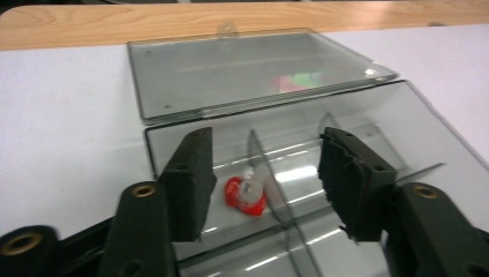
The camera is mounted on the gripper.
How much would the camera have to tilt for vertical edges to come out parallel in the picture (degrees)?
55 degrees
